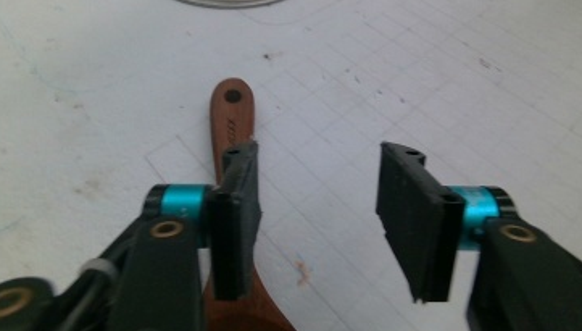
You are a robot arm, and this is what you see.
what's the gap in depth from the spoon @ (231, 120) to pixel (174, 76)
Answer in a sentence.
I'd say 30 mm.

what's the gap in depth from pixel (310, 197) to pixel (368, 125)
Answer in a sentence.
I'd say 27 mm.

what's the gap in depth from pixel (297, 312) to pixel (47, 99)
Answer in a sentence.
I'd say 50 mm.

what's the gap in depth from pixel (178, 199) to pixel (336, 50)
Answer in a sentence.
I'd say 153 mm.

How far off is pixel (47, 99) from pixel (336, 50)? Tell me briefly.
approx 177 mm

